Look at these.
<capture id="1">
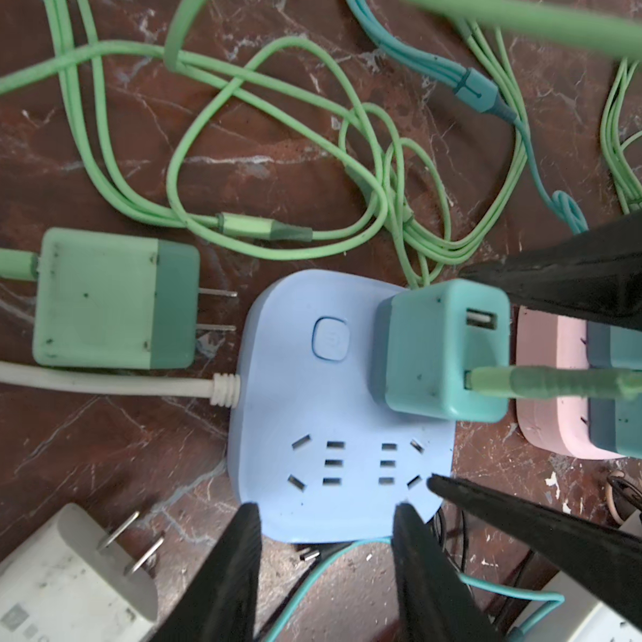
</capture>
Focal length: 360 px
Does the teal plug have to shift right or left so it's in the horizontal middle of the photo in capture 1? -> left
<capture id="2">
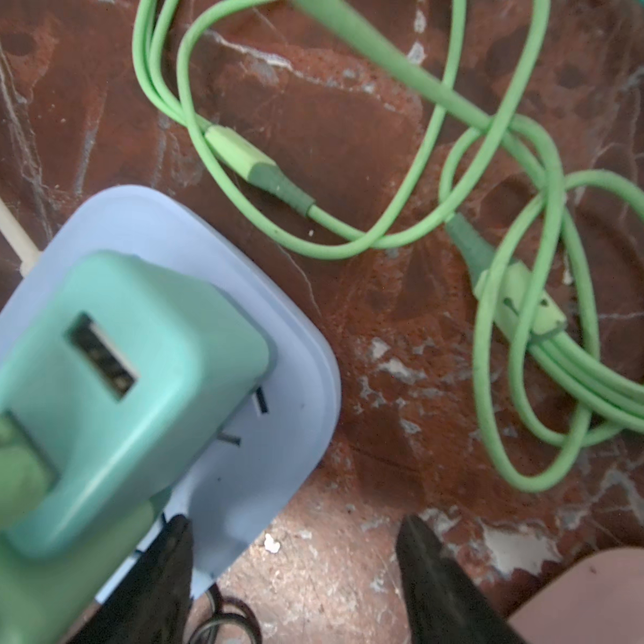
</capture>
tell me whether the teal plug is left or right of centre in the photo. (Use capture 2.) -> left
